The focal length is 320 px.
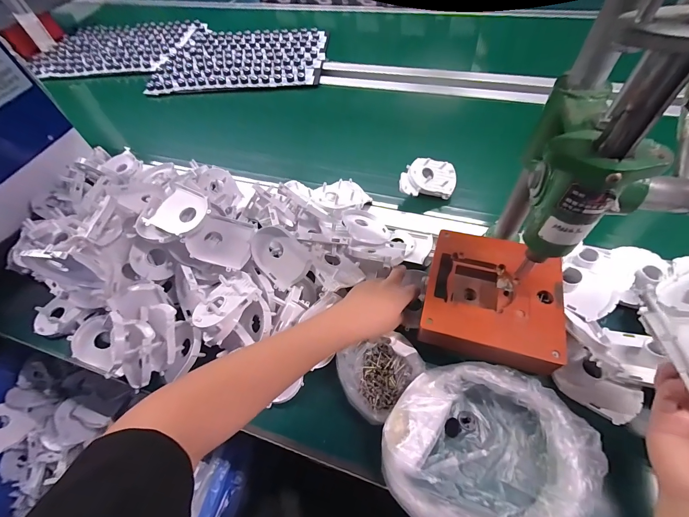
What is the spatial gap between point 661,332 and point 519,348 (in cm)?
11.4

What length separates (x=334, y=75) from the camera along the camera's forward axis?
0.860m

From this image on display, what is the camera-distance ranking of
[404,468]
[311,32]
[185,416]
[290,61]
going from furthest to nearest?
[311,32] → [290,61] → [404,468] → [185,416]

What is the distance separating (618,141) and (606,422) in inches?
12.28

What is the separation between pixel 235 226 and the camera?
0.418 meters

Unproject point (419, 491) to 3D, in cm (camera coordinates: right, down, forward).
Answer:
(7.4, 22.7, 30.8)

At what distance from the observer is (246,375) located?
297 mm

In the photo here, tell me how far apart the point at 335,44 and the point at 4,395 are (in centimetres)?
134.6

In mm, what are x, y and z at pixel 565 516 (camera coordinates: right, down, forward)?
(204, 238, 293)

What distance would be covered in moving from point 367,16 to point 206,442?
130.5 cm

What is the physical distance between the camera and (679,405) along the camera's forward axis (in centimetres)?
29.1

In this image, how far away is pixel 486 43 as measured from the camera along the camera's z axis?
1267 mm

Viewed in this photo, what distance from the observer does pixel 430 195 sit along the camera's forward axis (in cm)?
55.2

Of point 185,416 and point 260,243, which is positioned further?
point 260,243

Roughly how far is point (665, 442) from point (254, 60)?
1.061 meters

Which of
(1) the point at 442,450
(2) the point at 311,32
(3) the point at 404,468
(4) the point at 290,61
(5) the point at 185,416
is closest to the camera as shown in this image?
(5) the point at 185,416

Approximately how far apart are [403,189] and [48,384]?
75.2 centimetres

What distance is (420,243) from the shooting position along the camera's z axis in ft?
1.651

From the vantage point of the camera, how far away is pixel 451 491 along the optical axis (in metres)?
0.314

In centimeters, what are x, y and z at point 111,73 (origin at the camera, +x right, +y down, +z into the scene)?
(-65.4, -51.9, 89.0)

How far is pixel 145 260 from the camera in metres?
0.434

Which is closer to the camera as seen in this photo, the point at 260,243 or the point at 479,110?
the point at 260,243

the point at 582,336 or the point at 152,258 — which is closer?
the point at 582,336
